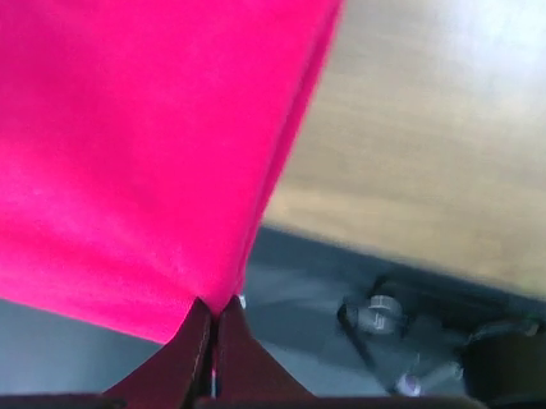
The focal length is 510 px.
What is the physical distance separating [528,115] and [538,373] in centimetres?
14.7

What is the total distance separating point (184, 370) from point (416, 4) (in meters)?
0.196

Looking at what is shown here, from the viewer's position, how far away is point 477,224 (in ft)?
0.965

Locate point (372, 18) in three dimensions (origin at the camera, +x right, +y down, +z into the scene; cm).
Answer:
(4.4, -8.2, 23.2)

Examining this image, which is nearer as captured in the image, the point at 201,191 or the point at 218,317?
the point at 218,317

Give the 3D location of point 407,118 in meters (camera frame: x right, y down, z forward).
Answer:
(0.066, -0.042, 0.259)

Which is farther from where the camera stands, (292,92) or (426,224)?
(426,224)

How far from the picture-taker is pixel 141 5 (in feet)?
0.751

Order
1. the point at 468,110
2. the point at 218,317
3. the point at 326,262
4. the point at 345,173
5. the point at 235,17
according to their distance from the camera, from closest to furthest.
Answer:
the point at 218,317
the point at 235,17
the point at 468,110
the point at 345,173
the point at 326,262

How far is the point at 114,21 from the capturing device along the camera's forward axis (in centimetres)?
23.2

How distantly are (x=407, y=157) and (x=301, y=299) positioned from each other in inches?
5.11

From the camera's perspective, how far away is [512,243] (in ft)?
0.983

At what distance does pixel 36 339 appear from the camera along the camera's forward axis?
433mm

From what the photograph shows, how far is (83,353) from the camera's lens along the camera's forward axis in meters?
0.434

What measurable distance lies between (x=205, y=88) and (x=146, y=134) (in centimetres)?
3.8

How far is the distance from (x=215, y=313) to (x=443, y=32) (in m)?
0.173

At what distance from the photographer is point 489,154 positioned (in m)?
0.266

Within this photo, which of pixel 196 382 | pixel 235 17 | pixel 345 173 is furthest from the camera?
pixel 345 173

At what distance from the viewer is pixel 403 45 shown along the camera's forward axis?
0.238m

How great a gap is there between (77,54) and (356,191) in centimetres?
16.2

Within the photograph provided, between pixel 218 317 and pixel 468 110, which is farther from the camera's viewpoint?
pixel 468 110

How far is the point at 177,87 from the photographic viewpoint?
0.243m

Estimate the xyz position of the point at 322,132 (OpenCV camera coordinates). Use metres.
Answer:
(0.026, -0.037, 0.270)
